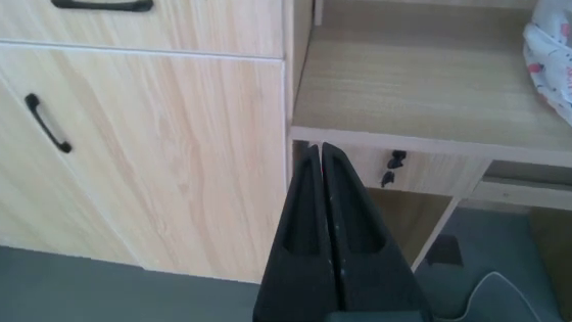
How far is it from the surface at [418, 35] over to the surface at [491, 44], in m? 0.135m
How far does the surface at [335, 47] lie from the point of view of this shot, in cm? It's roughly 62.2cm from the lens.
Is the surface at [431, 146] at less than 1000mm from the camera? Yes.
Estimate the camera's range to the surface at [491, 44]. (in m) About 0.627m from the camera.
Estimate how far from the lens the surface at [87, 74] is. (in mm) Estimated at 465mm.
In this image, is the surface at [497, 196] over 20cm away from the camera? Yes.
